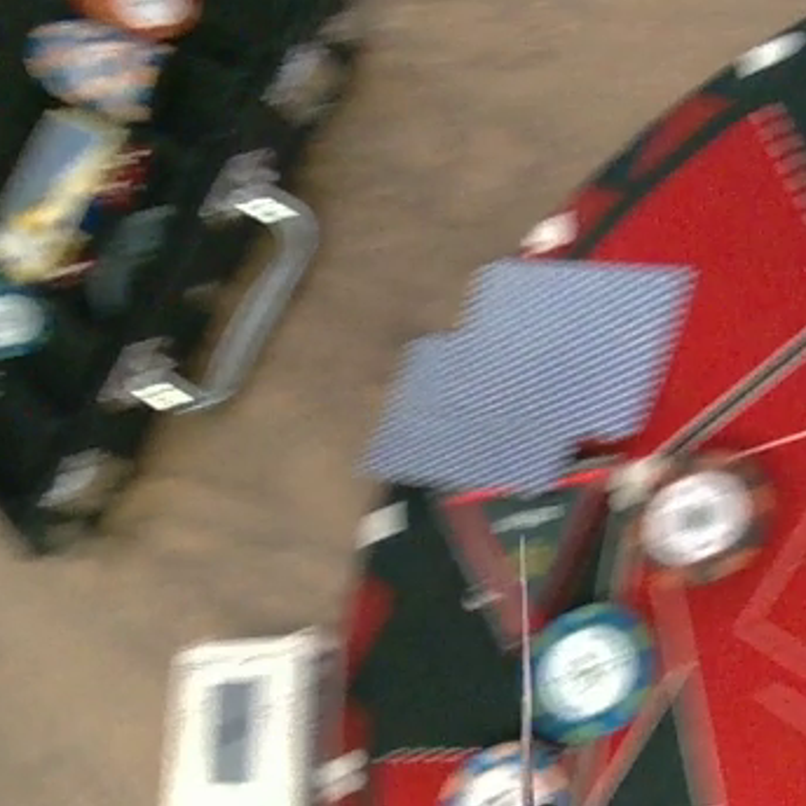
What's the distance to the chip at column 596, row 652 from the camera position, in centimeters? about 28.2 cm
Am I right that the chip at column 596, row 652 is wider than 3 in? no
